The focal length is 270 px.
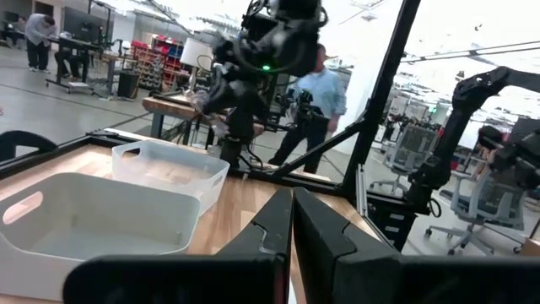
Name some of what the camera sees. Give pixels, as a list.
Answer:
- person (319, 93)

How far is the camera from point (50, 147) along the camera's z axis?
0.558 metres

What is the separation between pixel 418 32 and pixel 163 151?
439.5 cm

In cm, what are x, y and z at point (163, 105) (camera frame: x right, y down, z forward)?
(-65.2, -29.1, 163.9)

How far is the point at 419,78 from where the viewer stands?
159.55 inches

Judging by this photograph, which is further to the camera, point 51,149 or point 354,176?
point 354,176

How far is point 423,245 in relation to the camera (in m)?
2.615

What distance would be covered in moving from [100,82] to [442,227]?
516.2cm

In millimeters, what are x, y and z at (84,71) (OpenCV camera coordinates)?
(-2939, -1304, 4251)

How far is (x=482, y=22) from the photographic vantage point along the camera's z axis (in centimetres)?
358.5

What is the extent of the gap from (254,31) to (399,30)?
0.423 meters

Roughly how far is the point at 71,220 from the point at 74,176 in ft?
0.207

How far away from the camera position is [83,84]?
167.88 inches

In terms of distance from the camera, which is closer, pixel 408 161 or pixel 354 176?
pixel 354 176

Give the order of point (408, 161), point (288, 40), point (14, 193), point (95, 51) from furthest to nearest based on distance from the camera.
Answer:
1. point (95, 51)
2. point (408, 161)
3. point (288, 40)
4. point (14, 193)

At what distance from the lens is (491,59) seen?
369.6 centimetres

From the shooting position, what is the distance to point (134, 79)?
4333 millimetres

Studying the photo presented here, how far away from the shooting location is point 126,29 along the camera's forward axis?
13.630ft
